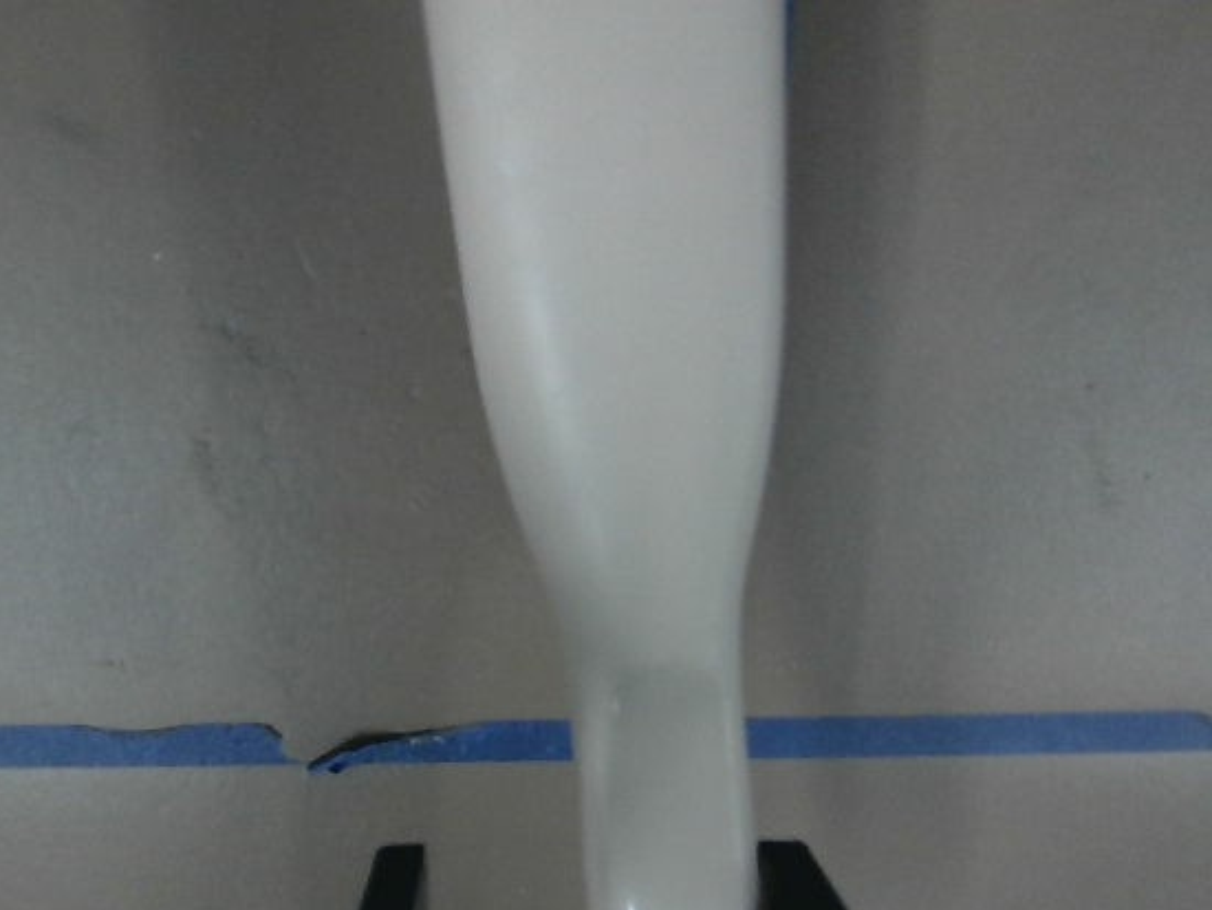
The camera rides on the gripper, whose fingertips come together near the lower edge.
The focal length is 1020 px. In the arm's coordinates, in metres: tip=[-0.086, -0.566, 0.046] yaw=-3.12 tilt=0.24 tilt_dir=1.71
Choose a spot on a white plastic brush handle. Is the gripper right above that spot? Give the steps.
White plastic brush handle: pixel (611, 126)
Spot straight below the gripper: (593, 904)
Offset right in the image ≈ 0.000 m
Offset up in the image ≈ 0.114 m
Image right, in the arm's axes = (cos(yaw), sin(yaw)) = (cos(-3.12), sin(-3.12)) = (-1.000, -0.022)
Image up, in the arm's axes = (-sin(yaw), cos(yaw)) = (0.022, -1.000)
Move = offset right × image right + offset up × image up = 0.000 × (-1.000, -0.022) + 0.114 × (0.022, -1.000) = (0.003, -0.114) m
Goal = tip + move = (-0.086, -0.566) + (0.003, -0.114) = (-0.083, -0.680) m
Length of the move = √(0.003² + (-0.114)²) = 0.114 m
Lined up (within 0.02 m)? 0.114 ≥ 0.02, so no
